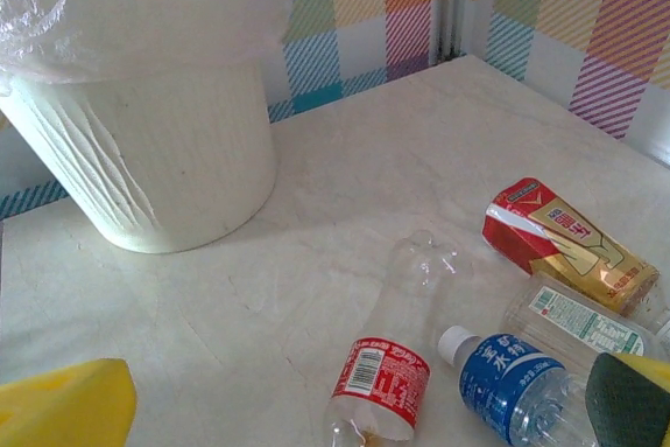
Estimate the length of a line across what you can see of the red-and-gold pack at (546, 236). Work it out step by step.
Real size ≈ 13.9 cm
Edges: (495, 198), (636, 304)
Size in the image = sqrt((636 - 495)^2 + (304 - 198)^2) = 176 px
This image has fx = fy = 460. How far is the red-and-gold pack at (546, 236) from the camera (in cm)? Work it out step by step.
Depth = focal length * real size / size in the image = 460 * 13.9 / 176 = 36.3 cm
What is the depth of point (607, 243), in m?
0.371
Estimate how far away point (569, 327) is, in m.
0.328
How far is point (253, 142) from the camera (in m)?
0.468
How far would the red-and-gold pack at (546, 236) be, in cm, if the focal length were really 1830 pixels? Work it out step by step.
Depth = focal length * real size / size in the image = 1830 * 13.9 / 176 = 144.5 cm
